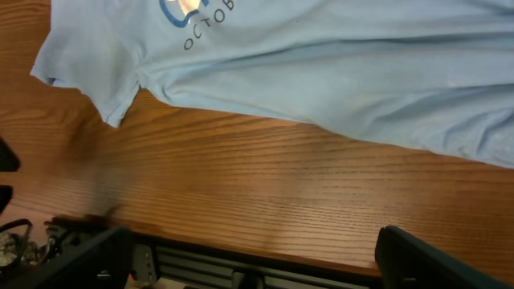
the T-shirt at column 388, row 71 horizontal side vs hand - right
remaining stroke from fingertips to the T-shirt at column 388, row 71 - 17.0 cm
